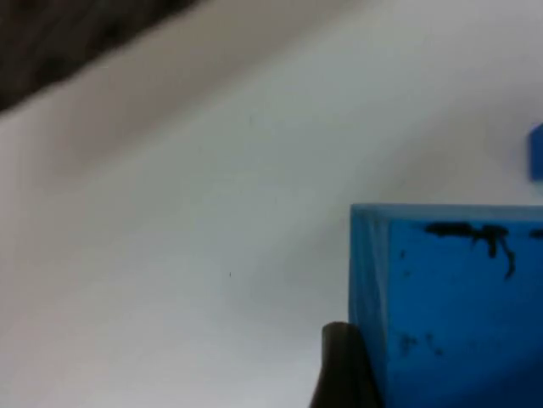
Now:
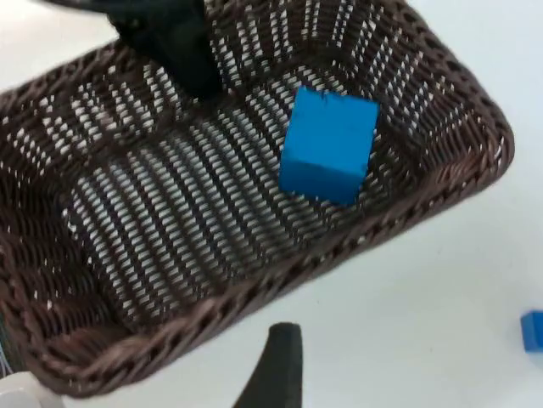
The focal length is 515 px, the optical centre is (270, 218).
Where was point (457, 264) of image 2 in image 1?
[438, 70]
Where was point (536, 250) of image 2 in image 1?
out of view
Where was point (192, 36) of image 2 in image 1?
out of view
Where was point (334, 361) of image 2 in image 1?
[267, 203]
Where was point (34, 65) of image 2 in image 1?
out of view
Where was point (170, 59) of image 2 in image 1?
out of view
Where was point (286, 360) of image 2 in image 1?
on the gripper
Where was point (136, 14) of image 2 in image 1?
out of view
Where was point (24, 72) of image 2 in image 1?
out of view
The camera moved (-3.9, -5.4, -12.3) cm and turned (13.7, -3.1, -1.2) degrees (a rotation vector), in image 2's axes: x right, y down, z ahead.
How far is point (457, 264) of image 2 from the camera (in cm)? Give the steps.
Same point in image 1: (438, 70)
Lens distortion: small
Without the rotation = (438, 70) rotated by (-13.7, 3.1, 1.2) degrees = (464, 199)
Shift in y = 199 − 264 = -65 px
Pixels from centre = 199 − 218 = -19 px
Depth = (focal length × move down − pixels from centre × move ahead) / shift = (515 × (-5.4) − (-19) × (-12.3)) / (-65) = (-2781 − 233.7) / (-65) = -3014.7 / (-65) = 46.4 cm
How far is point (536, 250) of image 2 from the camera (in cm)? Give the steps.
Same point in image 1: out of view, so can't triangulate
Depth ≈ 47.4 cm
